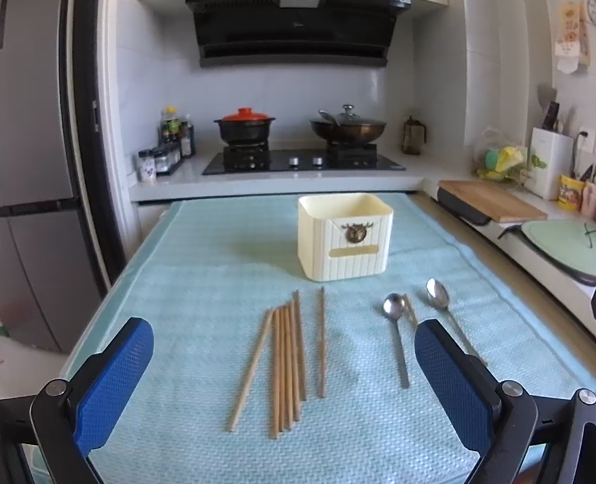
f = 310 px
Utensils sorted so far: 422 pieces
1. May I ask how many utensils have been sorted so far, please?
422 pieces
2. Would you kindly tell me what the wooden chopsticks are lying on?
The chopsticks are lying on the light blue cloth covering the table.
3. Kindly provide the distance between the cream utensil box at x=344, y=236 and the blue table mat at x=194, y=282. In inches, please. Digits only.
11.5
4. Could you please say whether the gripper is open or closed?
The gripper is open.
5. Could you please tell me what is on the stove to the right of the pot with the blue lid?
The pot's lid is actually red-orange, and to its right is a dark pan with a glass lid.
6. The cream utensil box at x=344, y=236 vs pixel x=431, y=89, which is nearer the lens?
cream utensil box at x=344, y=236
